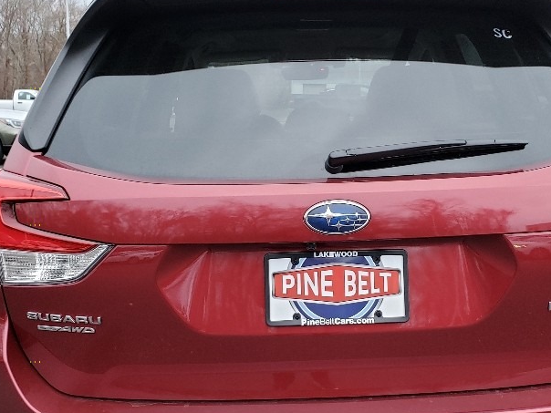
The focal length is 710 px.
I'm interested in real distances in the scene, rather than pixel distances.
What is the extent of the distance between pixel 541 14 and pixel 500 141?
44cm

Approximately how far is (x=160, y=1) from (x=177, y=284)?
787mm

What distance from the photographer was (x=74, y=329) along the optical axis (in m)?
1.78

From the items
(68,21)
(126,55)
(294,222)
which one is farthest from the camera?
(68,21)

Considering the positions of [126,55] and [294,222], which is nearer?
[294,222]

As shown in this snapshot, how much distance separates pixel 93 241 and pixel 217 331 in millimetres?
369

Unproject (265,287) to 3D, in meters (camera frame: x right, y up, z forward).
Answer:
(-0.02, -0.20, 1.72)

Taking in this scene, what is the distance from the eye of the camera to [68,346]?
70.8 inches

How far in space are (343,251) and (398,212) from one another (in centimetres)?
16

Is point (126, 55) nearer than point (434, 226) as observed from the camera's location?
No

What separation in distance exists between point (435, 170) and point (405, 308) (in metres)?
0.35

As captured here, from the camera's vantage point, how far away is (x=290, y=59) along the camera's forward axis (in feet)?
6.58

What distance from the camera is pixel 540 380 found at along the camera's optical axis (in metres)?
1.76

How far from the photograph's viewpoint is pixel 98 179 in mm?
1776

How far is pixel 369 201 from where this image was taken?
5.51 ft

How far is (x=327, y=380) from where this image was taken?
69.2 inches

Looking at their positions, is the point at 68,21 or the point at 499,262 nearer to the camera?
the point at 499,262

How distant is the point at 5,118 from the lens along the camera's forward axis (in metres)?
15.5

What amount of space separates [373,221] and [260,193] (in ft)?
0.91

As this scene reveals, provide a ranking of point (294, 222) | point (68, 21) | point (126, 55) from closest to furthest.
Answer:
1. point (294, 222)
2. point (126, 55)
3. point (68, 21)

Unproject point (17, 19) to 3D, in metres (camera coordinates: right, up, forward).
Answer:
(-17.88, 12.94, 51.83)

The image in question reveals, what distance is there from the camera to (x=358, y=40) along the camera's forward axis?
2010 mm

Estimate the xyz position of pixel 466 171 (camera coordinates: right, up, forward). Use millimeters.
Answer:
(470, 85, 1743)
